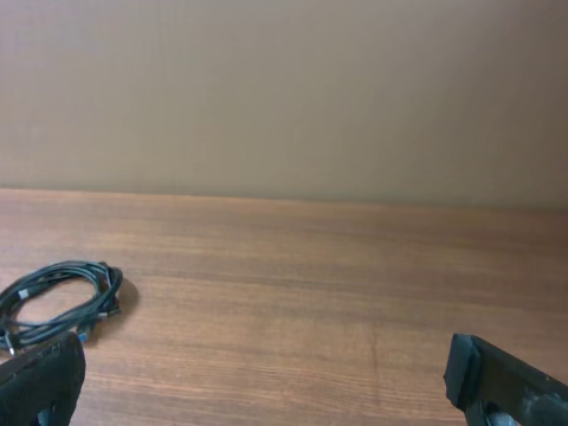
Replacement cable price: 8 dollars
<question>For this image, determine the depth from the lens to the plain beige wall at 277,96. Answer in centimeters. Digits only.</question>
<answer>58</answer>
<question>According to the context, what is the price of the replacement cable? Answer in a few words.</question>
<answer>8 dollars</answer>
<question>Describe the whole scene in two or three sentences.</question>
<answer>A coiled dark cable lies on the left side of a brown wooden surface, with a plain beige wall behind it. Two dark gripper fingers show at the lower left and lower right edges. The rest of the surface is empty.</answer>
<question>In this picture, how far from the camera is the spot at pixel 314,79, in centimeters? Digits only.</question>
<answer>56</answer>
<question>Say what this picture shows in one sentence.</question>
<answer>The picture shows a coiled dark cable on a brown wooden surface in front of a plain wall, with dark gripper fingers at the lower corners.</answer>
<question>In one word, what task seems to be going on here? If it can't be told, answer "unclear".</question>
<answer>Unclear</answer>
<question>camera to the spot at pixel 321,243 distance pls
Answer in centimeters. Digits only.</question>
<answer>51</answer>
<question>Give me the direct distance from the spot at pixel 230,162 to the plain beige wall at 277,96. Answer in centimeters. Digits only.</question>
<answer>13</answer>
